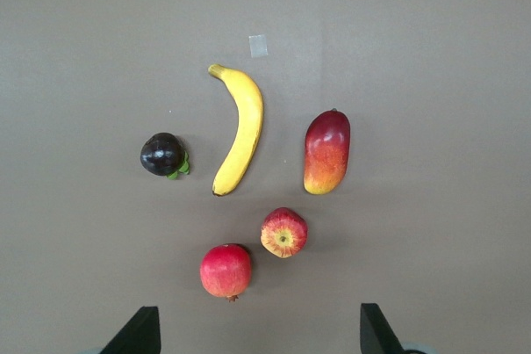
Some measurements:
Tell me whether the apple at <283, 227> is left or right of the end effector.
right

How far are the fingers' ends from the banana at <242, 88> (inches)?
approximately 14.7 in

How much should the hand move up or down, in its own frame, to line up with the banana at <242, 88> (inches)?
6.6 in up

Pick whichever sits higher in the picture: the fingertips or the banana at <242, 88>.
the banana at <242, 88>

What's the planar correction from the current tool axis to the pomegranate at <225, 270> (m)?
0.075 m to the left, 0.091 m down

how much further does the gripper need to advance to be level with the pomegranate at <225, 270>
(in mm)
approximately 320 mm

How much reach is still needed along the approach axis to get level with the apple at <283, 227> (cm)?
approximately 31.5 cm

